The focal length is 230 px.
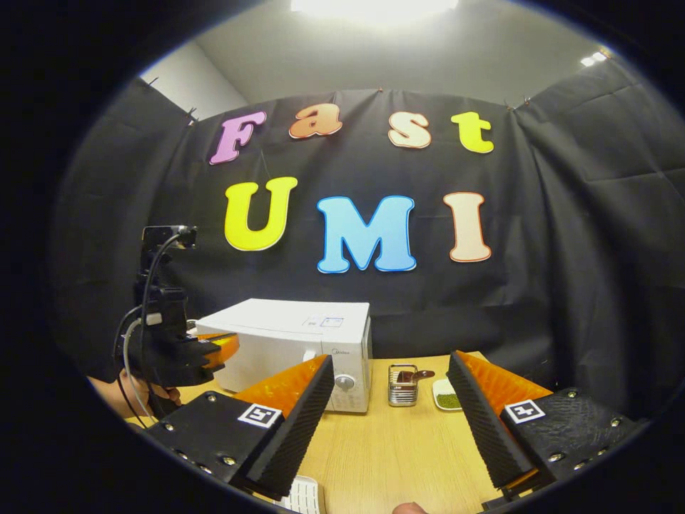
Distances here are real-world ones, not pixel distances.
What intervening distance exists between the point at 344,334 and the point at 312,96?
1.17 meters

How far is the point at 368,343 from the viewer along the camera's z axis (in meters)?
0.51

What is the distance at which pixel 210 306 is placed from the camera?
2.745 feet

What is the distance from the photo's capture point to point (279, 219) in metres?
0.82

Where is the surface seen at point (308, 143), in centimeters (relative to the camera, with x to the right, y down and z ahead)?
(-16.5, -52.8, 84.7)

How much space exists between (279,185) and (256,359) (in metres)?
0.69

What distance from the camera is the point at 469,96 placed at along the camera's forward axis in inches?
31.16

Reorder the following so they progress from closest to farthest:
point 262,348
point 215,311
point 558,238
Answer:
point 262,348 → point 558,238 → point 215,311

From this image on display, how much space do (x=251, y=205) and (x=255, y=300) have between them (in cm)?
41.2

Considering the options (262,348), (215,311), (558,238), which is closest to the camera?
(262,348)

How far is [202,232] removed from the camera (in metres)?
0.85

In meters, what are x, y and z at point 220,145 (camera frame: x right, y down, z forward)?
(-0.638, -0.608, 0.889)

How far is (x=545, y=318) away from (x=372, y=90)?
143.0 centimetres

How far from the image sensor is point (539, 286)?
638 mm

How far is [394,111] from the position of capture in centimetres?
82.5

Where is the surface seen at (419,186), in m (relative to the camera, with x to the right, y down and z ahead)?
(0.279, -0.303, 0.785)

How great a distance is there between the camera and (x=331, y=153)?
0.83 metres

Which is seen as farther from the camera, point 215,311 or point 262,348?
point 215,311

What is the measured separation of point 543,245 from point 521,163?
1.417 ft

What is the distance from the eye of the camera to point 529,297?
0.66 m

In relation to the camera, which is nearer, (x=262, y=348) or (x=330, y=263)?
(x=262, y=348)

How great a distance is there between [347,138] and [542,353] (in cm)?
129.9

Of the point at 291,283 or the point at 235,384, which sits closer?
the point at 235,384
